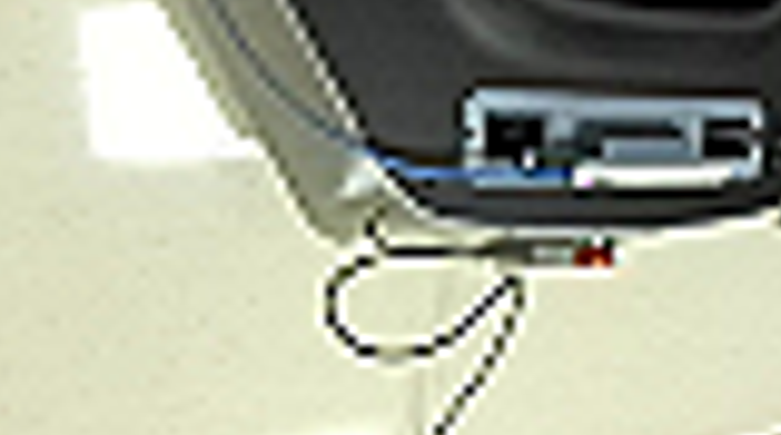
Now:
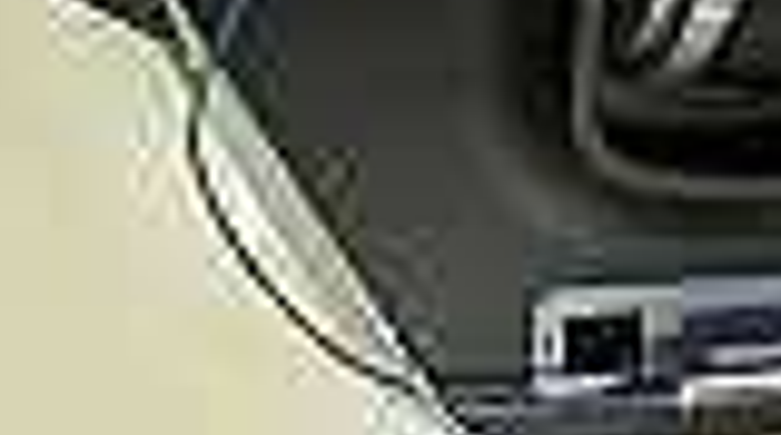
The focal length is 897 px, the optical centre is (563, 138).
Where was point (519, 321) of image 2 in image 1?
[450, 110]
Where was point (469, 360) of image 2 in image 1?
[410, 137]
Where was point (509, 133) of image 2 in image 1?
out of view
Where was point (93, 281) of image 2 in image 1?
[16, 122]
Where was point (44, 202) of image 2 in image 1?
out of view
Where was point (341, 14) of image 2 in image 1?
out of view
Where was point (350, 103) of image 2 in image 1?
out of view
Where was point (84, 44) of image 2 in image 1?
out of view
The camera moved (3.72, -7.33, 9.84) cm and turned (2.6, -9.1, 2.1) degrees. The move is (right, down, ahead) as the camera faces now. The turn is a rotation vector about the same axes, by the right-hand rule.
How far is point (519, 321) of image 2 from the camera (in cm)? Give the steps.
In image 1: (450, 110)
Lens distortion: small
With the camera's turn undone = (450, 110) rotated by (-2.6, 9.1, -2.1) degrees = (593, 152)
Shift in y = 152 - 321 = -169 px
Pixels from centre = 152 - 138 = 14 px
Depth = (focal length * move down - pixels from centre * move ahead) / shift = (897 * (-7.33) - 14 * 9.84) / (-169) = (-6575.01 - 137.76) / (-169) = -6712.77 / (-169) = 39.7 cm
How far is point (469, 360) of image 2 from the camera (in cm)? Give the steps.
In image 1: (410, 137)
Lens distortion: small
With the camera's turn undone = (410, 137) rotated by (-2.6, 9.1, -2.1) degrees = (555, 180)
Shift in y = 180 - 360 = -180 px
Pixels from centre = 180 - 138 = 42 px
Depth = (focal length * move down - pixels from centre * move ahead) / shift = (897 * (-7.33) - 42 * 9.84) / (-180) = (-6575.01 - 413.28) / (-180) = -6988.29 / (-180) = 38.8 cm
